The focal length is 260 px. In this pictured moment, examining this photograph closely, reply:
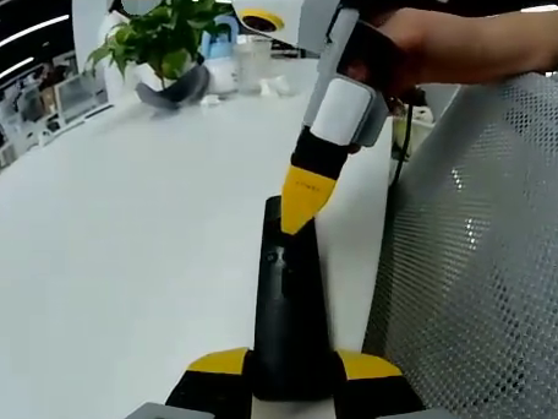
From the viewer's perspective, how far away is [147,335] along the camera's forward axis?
130 millimetres

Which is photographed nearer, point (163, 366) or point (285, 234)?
point (163, 366)

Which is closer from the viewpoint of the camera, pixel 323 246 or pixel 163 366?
pixel 163 366

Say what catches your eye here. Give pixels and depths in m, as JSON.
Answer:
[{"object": "white table", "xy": [76, 261], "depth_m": 0.179}, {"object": "potted plant", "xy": [168, 28], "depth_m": 0.433}, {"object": "black remote control", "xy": [286, 304], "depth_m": 0.128}]

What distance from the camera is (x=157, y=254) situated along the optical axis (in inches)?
7.24

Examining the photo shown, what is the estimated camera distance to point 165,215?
0.729ft

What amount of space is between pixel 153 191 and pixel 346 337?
0.766 feet

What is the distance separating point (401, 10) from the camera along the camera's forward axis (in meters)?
0.101

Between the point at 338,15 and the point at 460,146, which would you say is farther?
the point at 460,146

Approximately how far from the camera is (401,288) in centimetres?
15.6

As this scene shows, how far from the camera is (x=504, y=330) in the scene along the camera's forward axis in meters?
0.071

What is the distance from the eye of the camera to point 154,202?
0.240 m

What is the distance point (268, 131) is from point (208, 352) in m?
0.304

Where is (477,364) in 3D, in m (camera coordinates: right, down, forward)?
(0.090, 0.070, 0.076)

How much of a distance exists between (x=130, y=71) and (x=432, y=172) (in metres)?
0.701

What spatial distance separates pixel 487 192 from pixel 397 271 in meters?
0.088

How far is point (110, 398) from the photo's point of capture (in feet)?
0.308

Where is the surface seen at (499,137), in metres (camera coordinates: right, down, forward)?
(0.133, -0.046, 0.110)
